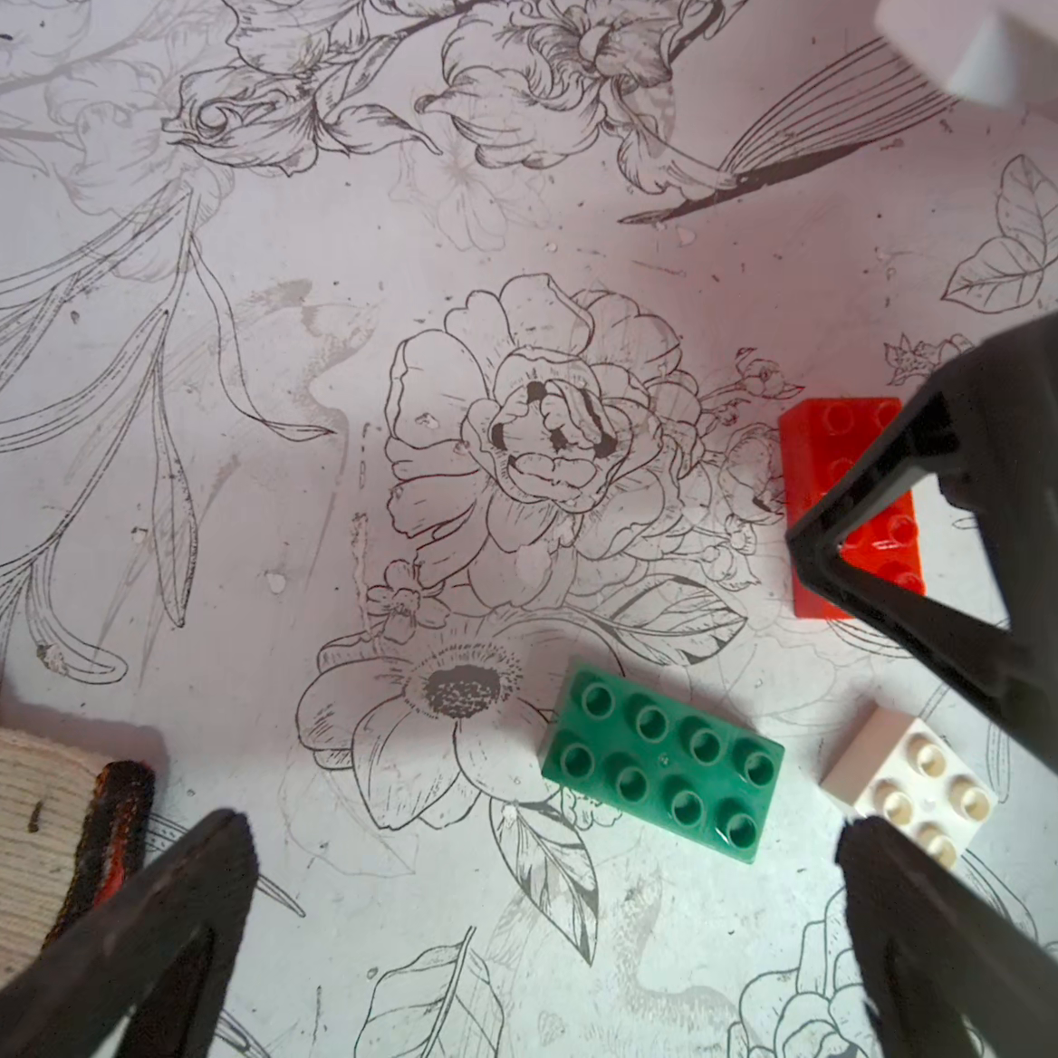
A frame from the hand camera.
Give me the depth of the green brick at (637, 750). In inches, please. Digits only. 6.8
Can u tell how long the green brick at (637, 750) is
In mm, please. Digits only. 64
